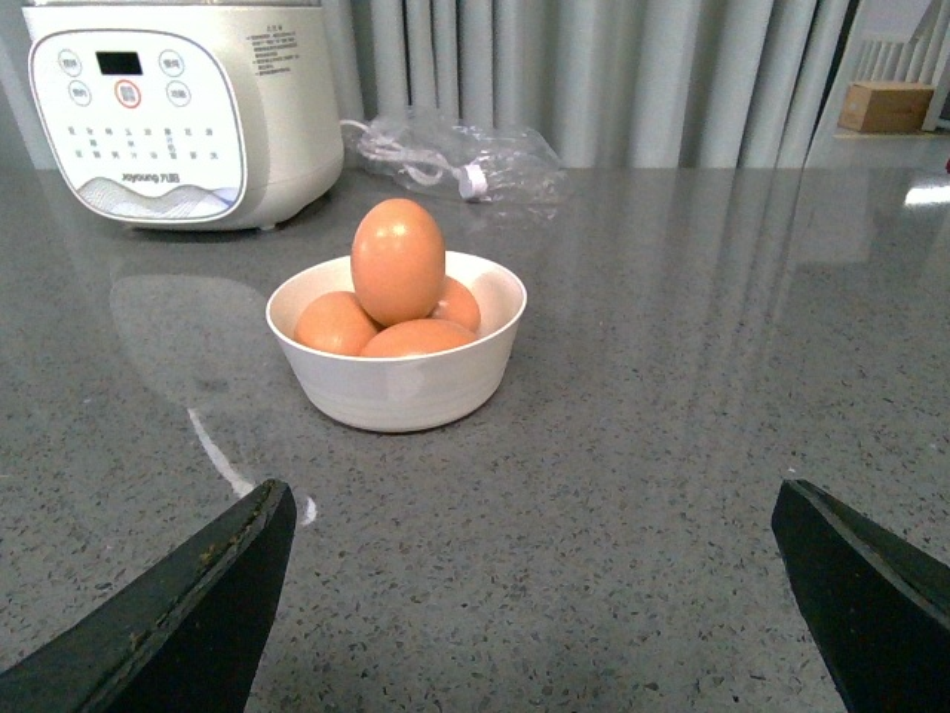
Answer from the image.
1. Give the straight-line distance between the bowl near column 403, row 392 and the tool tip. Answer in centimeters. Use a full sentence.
The distance separating the bowl near column 403, row 392 from the fingertips is 14.0 cm.
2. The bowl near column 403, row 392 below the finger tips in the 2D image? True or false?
False.
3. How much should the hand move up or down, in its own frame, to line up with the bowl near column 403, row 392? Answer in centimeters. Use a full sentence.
The up/down move of the end effector in its own frame that lines it up with the bowl near column 403, row 392 is 5.8 cm down.
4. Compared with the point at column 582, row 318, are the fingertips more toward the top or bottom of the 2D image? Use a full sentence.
The fingertips are closer to the bottom edge than the point at column 582, row 318.
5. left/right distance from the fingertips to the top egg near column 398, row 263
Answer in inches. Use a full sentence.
The side offset from the fingertips to the top egg near column 398, row 263 works out to 1.6 in to the left.
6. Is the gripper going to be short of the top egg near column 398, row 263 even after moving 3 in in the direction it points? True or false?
True.
